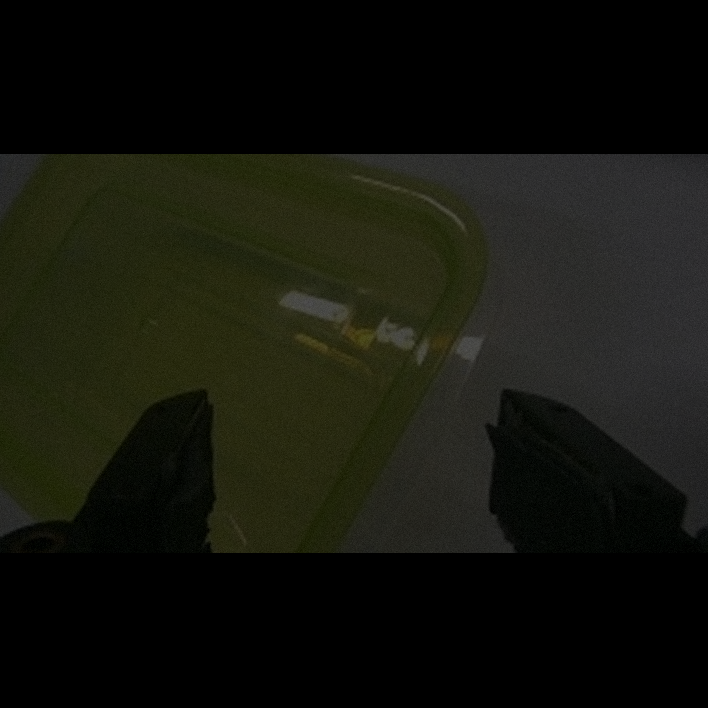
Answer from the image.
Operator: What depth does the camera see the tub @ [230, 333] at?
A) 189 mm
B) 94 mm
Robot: A
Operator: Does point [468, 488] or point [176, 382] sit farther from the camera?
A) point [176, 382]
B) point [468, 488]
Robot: A
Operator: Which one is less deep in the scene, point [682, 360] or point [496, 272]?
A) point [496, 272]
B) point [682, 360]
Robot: B
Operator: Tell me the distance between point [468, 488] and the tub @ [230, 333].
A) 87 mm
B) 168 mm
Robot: A
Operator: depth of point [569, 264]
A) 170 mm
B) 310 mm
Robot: A
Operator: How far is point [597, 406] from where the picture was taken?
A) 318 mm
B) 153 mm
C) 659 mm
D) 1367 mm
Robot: B
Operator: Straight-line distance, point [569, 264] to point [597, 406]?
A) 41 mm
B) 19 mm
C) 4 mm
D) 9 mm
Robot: A
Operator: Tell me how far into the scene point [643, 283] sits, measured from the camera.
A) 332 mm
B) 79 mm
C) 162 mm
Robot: C
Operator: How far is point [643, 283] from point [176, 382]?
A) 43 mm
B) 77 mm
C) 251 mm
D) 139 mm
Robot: D
